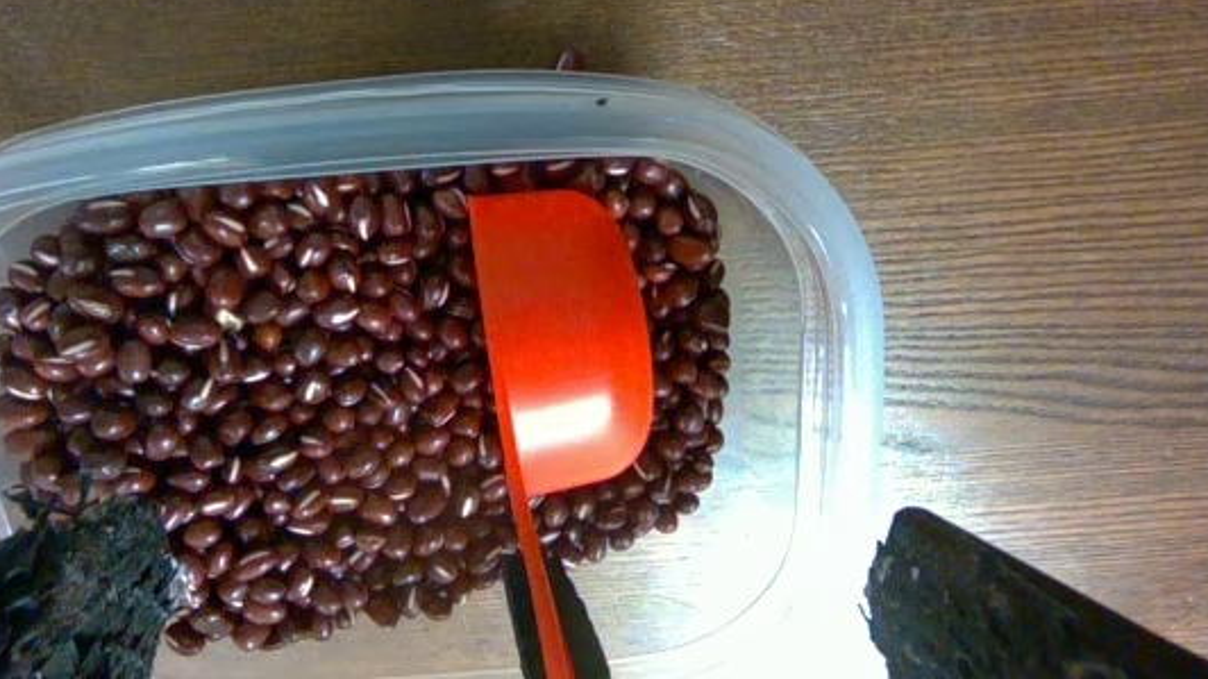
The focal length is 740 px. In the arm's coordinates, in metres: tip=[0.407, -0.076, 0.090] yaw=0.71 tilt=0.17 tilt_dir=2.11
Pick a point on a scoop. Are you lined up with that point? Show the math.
Scoop: at (566, 328)
Spot straight below the gripper: (526, 430)
Gap right in the image ≈ 0.007 m
Gap up in the image ≈ 0.015 m
Image right, in the arm's axes = (cos(yaw), sin(yaw)) = (cos(0.71), sin(0.71)) = (0.758, 0.652)
Image up, in the arm's axes = (-sin(yaw), cos(yaw)) = (-0.652, 0.758)
Move = gap right × image right + gap up × image up = 0.007 × (0.758, 0.652) + 0.015 × (-0.652, 0.758) = (-0.004, 0.016) m
Goal = tip + move = (0.407, -0.076) + (-0.004, 0.016) = (0.403, -0.060) m
Distance to move = √((-0.004)² + 0.016²) = 0.016 m
Lined up (within 0.02 m)? 0.016 < 0.02, so yes
